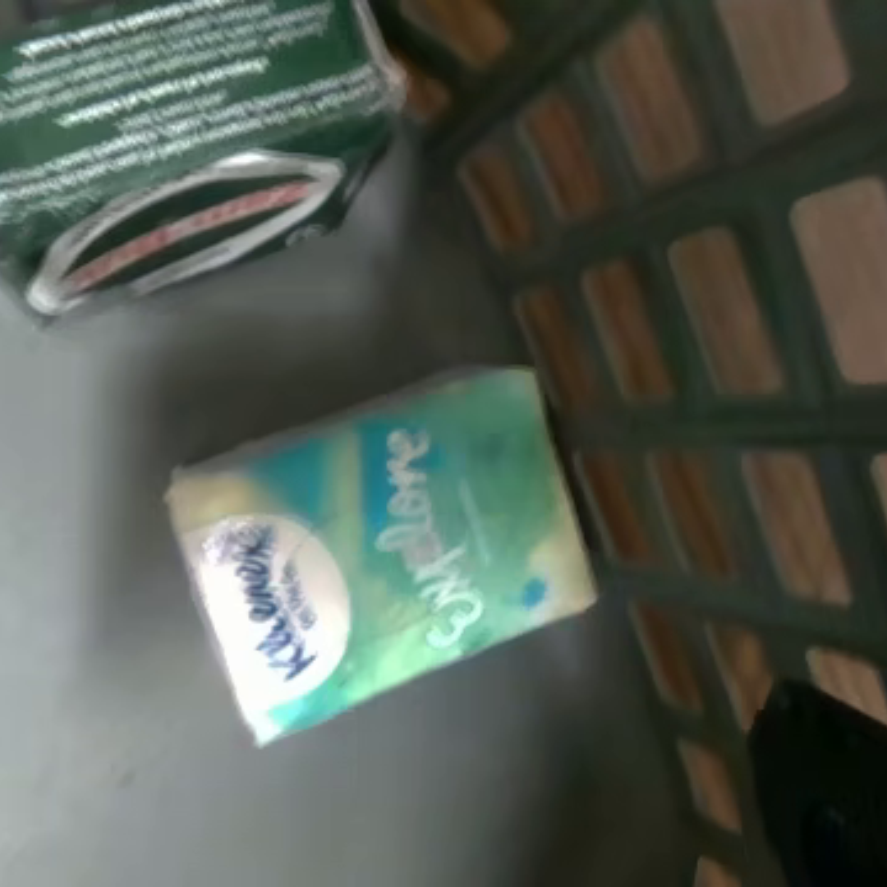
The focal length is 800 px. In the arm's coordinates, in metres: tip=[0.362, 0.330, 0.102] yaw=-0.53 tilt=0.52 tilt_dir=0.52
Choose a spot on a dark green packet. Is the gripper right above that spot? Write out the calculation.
Dark green packet: pixel (153, 139)
Going straight down, the gripper lands at: (271, 626)
Error right in the image ≈ -0.022 m
Error up in the image ≈ 0.073 m
Image right, in the arm's axes = (cos(yaw), sin(yaw)) = (cos(-0.53), sin(-0.53)) = (0.863, -0.506)
Image up, in the arm's axes = (-sin(yaw), cos(yaw)) = (0.506, 0.863)
Move = error right · image right + error up · image up = -0.022 · (0.863, -0.506) + 0.073 · (0.506, 0.863) = (0.018, 0.074) m
Target = tip + move = (0.362, 0.330) + (0.018, 0.074) = (0.380, 0.404) m
Distance to move = √(0.018² + 0.074²) = 0.076 m
Lined up (within 0.02 m)? 0.076 ≥ 0.02, so no
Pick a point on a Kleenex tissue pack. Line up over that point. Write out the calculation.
Kleenex tissue pack: pixel (383, 538)
Going straight down, the gripper lands at: (271, 626)
Error right in the image ≈ 0.020 m
Error up in the image ≈ 0.015 m
Image right, in the arm's axes = (cos(yaw), sin(yaw)) = (cos(-0.53), sin(-0.53)) = (0.863, -0.506)
Image up, in the arm's axes = (-sin(yaw), cos(yaw)) = (0.506, 0.863)
Move = error right · image right + error up · image up = 0.020 · (0.863, -0.506) + 0.015 · (0.506, 0.863) = (0.025, 0.003) m
Target = tip + move = (0.362, 0.330) + (0.025, 0.003) = (0.387, 0.333) m
Distance to move = √(0.025² + 0.003²) = 0.025 m
Lined up before the move (within 0.02 m)? 0.025 ≥ 0.02, so no
